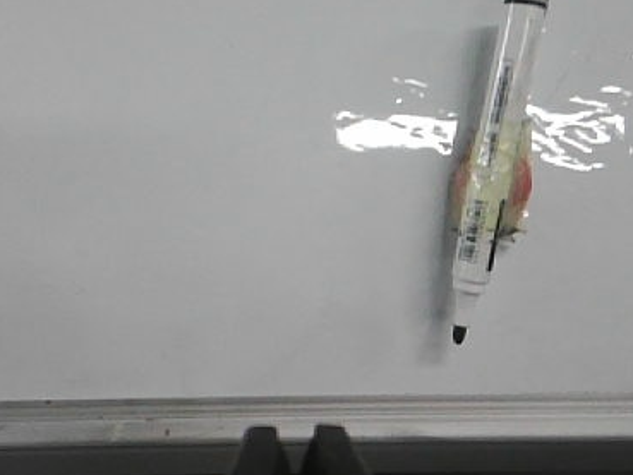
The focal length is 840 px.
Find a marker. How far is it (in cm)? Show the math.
Position in the image: (491, 208)
Edge pixels: (468, 159), (519, 165)
Apparent size = sqrt((519 - 468)^2 + (165 - 159)^2) = 51 px
Real size ≈ 1.9 cm
Depth = focal length * real size / apparent size = 840 * 1.9 / 51 = 31.3 cm
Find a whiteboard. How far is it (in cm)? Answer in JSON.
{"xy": [76, 148], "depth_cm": 33.4}
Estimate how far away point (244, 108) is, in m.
0.332
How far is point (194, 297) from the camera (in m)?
0.341
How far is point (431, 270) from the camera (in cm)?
34.0
